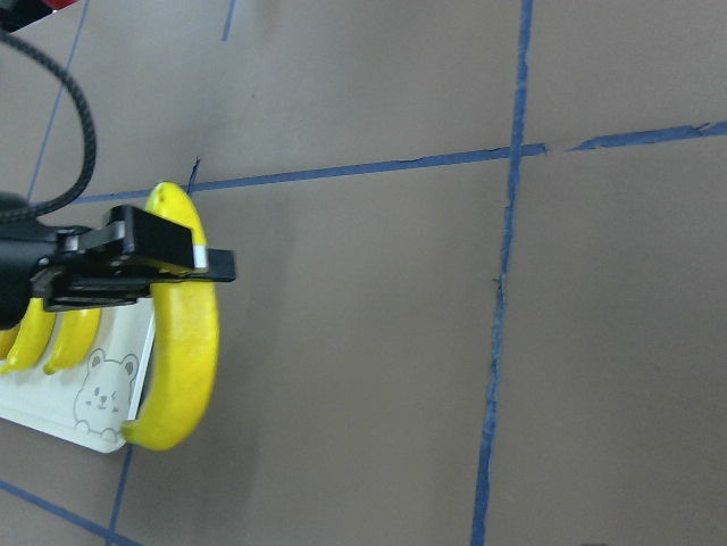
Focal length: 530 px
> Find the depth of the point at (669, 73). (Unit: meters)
0.386m
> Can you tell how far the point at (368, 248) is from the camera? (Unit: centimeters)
48.5cm
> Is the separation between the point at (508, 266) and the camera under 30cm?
no
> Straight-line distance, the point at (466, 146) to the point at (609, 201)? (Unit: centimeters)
13.1cm
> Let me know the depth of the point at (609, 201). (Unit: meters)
0.385m
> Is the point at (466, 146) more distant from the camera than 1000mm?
no
